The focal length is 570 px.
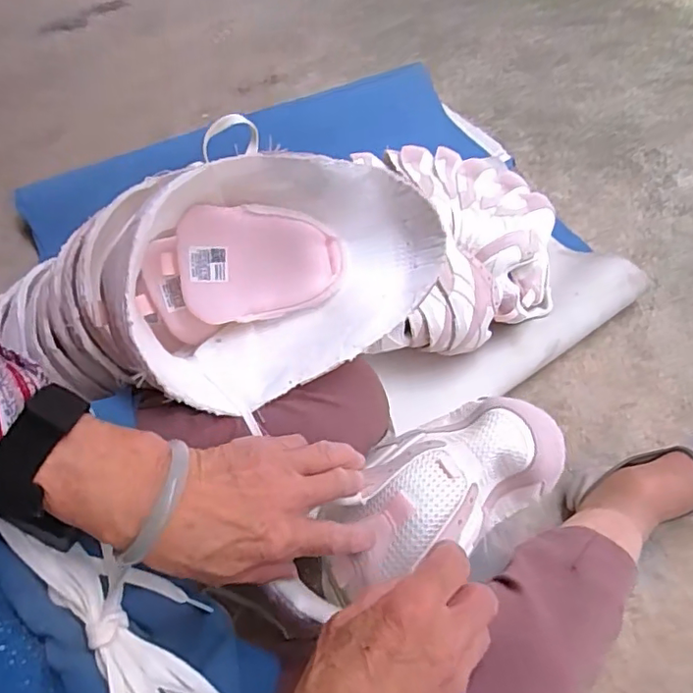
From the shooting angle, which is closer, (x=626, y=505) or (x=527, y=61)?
(x=626, y=505)

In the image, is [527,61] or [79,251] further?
[527,61]

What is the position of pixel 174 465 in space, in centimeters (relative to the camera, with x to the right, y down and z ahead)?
(-9.0, 6.2, 29.9)

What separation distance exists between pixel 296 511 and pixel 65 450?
12.6 cm

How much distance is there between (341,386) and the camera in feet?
1.26

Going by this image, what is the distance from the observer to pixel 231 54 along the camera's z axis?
127.3 cm

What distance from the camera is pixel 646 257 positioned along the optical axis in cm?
97.6

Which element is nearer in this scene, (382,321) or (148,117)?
(382,321)

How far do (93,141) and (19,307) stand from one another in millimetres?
774

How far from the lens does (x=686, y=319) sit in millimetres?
898

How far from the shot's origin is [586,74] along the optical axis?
123.8cm

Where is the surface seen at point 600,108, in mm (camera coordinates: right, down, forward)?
(522, -490, 1174)

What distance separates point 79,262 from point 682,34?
1.51 metres

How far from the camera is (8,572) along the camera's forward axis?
309mm

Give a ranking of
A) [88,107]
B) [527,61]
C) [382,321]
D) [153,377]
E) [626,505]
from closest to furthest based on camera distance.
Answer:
[153,377]
[382,321]
[626,505]
[88,107]
[527,61]

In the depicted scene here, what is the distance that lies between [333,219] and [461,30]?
3.771 feet

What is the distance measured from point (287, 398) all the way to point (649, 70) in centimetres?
129.2

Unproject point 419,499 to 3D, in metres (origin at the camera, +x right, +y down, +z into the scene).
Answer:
(0.047, 0.098, 0.367)

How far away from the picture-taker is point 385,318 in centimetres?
37.1

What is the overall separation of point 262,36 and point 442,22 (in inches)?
16.38

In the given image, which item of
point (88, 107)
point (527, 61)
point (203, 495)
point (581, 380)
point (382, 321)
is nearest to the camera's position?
point (203, 495)

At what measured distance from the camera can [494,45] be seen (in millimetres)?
1277

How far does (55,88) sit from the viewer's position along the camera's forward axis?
1.08 meters
